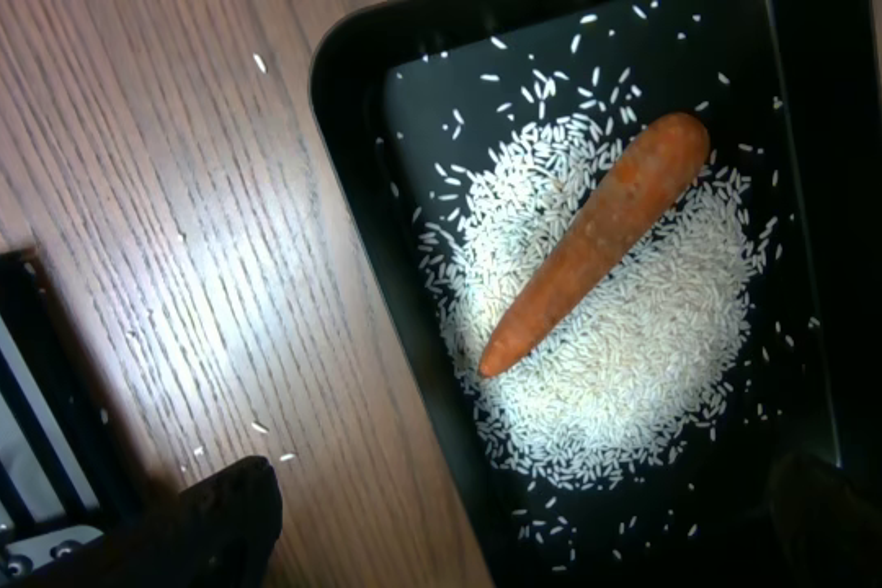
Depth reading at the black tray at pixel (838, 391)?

253mm

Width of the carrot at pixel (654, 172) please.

23mm

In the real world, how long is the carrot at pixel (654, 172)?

129mm

